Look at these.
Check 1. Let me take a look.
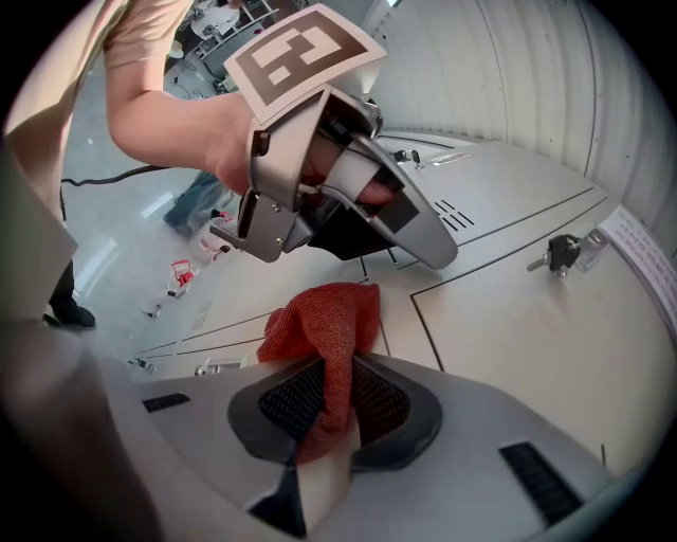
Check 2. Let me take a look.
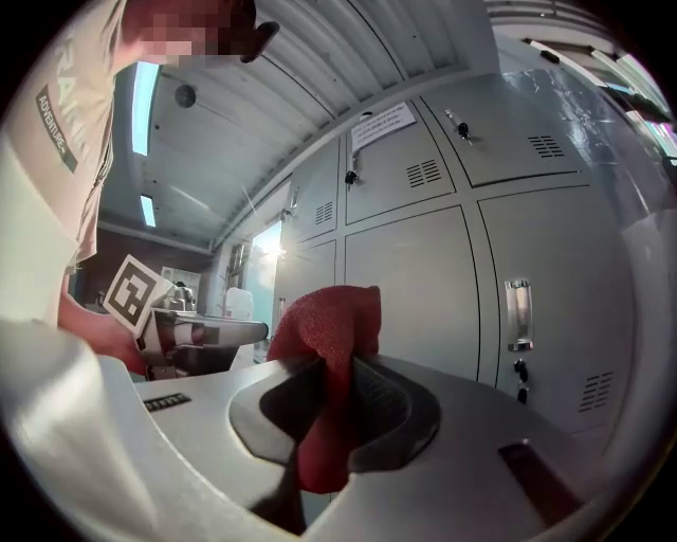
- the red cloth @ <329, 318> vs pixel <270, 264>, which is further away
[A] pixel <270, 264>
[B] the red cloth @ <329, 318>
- [A]
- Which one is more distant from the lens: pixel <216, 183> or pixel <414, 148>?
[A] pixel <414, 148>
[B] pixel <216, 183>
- [B]
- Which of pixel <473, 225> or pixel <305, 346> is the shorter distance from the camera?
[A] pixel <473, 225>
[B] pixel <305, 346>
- [B]
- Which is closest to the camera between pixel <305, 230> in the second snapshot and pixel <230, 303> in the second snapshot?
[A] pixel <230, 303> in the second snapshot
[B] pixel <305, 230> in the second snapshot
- [B]
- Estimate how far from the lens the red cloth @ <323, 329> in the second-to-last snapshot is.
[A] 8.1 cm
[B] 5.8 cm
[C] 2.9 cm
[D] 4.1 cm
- [A]
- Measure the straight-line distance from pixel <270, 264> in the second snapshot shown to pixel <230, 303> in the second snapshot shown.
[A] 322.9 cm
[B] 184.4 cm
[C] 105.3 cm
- [C]
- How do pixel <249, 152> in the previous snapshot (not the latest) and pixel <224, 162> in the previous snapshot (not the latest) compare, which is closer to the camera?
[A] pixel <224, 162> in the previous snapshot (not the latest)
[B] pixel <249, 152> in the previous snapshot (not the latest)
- [B]
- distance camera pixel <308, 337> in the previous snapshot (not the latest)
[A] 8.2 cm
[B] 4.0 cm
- [A]
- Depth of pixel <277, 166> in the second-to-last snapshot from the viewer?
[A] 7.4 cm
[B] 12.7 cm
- [A]
